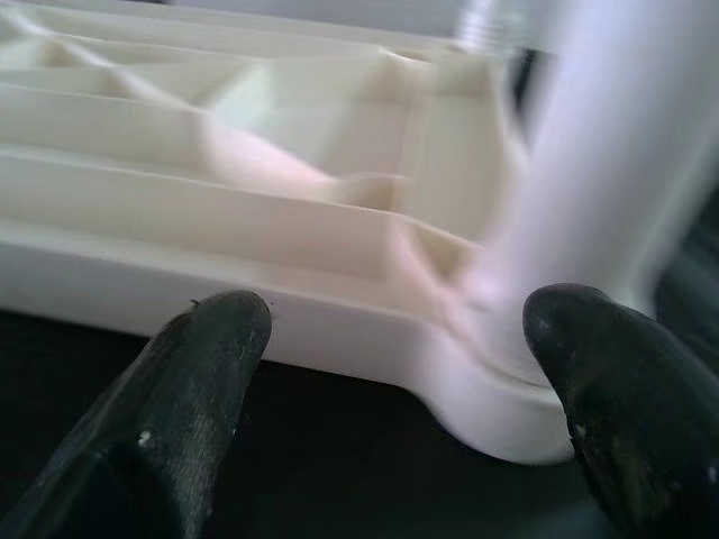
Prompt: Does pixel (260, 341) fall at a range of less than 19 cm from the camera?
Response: yes

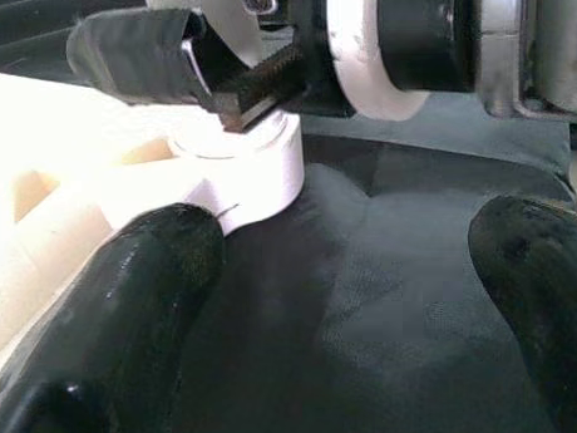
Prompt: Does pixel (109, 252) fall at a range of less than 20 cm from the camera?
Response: yes

